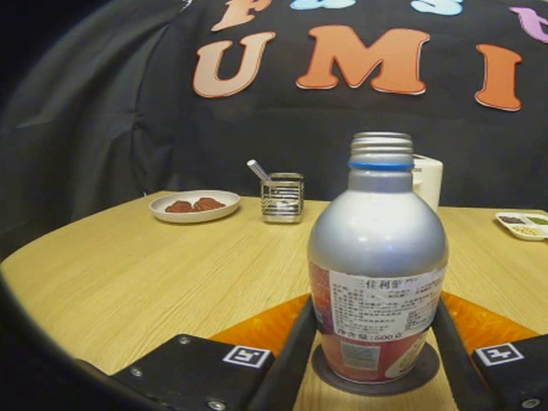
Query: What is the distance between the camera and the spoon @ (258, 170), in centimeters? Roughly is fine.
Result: approximately 49 cm
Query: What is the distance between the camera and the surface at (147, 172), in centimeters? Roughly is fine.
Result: approximately 100 cm
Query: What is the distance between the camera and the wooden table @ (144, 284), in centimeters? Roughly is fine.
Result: approximately 30 cm
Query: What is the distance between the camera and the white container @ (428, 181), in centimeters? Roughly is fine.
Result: approximately 42 cm
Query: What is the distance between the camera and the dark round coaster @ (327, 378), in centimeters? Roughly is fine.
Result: approximately 15 cm
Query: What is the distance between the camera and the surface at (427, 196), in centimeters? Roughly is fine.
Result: approximately 42 cm
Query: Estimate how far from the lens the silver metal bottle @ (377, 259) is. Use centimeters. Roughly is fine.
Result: approximately 9 cm
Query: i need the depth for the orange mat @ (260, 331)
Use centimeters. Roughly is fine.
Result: approximately 11 cm
